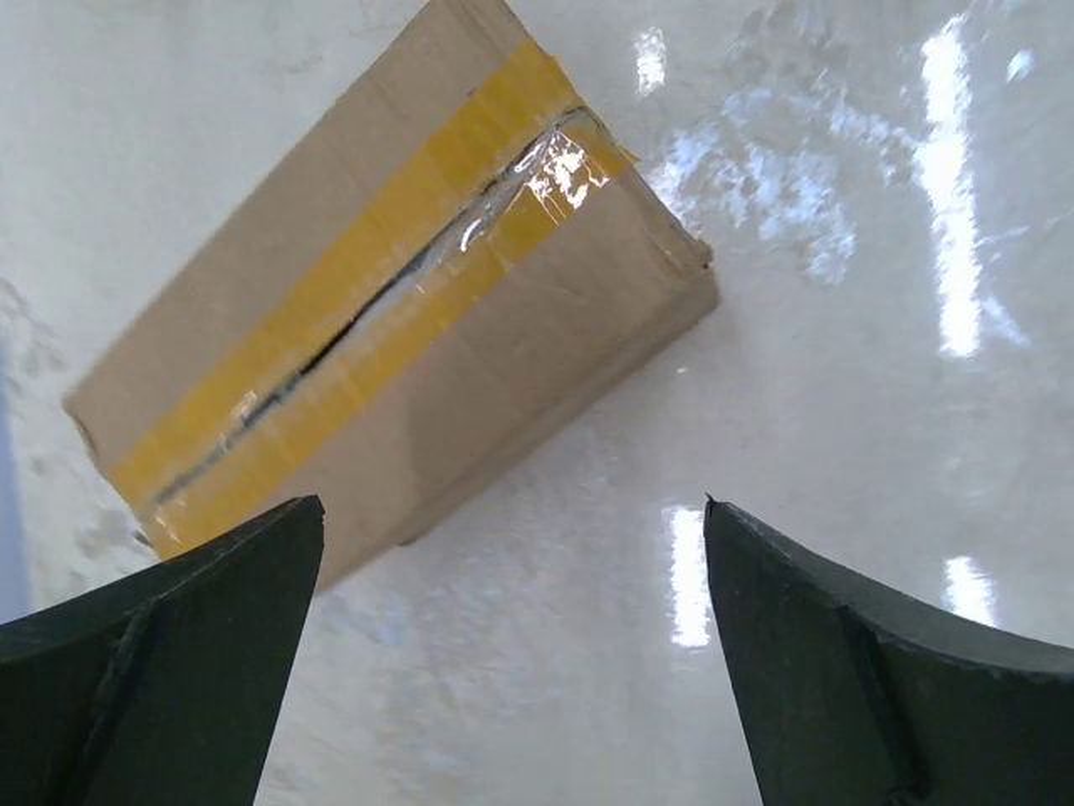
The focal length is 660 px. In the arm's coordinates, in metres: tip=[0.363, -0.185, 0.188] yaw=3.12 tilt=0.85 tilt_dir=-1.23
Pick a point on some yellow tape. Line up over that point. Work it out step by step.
Yellow tape: pixel (527, 93)
Going straight down, the gripper lands at: (659, 439)
Error right in the picture: about -0.010 m
Error up in the picture: about 0.107 m
Picture right, in the arm's axes = (cos(yaw), sin(yaw)) = (cos(3.12), sin(3.12)) = (-1.000, 0.022)
Picture up, in the arm's axes = (-sin(yaw), cos(yaw)) = (-0.022, -1.000)
Move = error right * picture right + error up * picture up = -0.010 * (-1.000, 0.022) + 0.107 * (-0.022, -1.000) = (0.008, -0.107) m
Target = tip + move = (0.363, -0.185) + (0.008, -0.107) = (0.371, -0.292) m
Length of the move = sqrt(0.008^2 + (-0.107)^2) = 0.107 m
Lined up before the move (within 0.02 m)? 0.107 >= 0.02, so no
